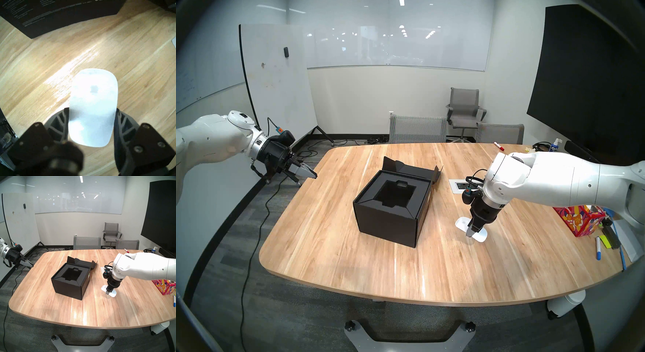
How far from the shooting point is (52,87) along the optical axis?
0.184m

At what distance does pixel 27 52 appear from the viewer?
0.178m

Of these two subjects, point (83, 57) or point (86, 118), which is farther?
point (83, 57)

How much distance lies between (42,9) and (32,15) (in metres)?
0.020

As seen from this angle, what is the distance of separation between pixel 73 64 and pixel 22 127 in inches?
7.76

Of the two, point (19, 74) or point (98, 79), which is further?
point (19, 74)

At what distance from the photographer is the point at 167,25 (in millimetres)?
176

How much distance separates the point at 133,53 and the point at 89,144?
19.7 cm

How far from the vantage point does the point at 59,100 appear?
185mm

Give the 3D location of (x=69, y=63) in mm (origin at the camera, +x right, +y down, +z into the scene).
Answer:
(-40, -53, 181)

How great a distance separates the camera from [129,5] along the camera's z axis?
173 mm

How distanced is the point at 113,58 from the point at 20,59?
0.690 ft

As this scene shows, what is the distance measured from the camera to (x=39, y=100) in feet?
0.607

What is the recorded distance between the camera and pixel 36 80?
0.182m

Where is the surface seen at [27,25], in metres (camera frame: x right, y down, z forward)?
(-0.110, -0.112, 0.130)

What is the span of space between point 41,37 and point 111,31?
159 millimetres

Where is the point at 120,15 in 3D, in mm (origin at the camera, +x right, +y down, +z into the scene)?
(76, -173, 175)

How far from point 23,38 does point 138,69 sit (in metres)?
0.277

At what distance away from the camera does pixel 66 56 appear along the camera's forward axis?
18.0cm

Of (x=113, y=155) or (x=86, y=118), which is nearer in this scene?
(x=86, y=118)

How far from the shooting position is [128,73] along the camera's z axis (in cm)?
18.3
